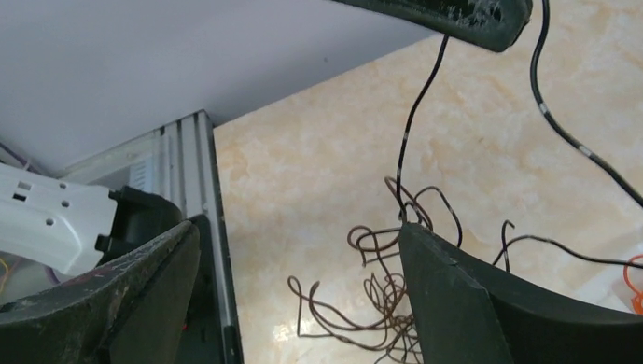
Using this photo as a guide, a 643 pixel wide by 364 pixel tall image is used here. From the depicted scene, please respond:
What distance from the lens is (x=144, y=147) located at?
0.63 meters

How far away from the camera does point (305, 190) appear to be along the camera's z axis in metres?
0.49

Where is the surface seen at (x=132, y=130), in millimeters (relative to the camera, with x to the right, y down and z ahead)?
(-301, -83, 633)

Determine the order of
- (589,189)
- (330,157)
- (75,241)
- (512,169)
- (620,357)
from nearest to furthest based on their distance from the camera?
(620,357) → (75,241) → (589,189) → (512,169) → (330,157)

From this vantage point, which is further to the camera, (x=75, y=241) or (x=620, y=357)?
(x=75, y=241)

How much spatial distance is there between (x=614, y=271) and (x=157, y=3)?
555mm

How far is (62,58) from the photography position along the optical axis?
52.0cm

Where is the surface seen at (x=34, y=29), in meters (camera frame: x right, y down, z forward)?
(-0.358, -0.190, 0.486)

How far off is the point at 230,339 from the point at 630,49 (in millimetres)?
559

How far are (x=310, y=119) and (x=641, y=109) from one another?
378 mm

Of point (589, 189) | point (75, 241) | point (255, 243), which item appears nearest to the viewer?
point (75, 241)

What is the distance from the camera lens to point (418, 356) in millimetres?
349

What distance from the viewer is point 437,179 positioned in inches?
17.62

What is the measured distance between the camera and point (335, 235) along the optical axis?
44.3 centimetres

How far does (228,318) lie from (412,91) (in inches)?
14.19

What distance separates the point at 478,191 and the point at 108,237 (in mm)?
352

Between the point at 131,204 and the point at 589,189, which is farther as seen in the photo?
the point at 589,189

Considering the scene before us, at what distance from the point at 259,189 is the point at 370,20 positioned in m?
0.31

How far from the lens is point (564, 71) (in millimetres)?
484

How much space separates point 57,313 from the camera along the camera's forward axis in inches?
2.66

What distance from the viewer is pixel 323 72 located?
64.6 cm

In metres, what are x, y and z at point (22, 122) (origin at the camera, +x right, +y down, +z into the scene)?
(-0.436, -0.086, 0.570)

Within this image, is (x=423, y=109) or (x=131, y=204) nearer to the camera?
(x=131, y=204)
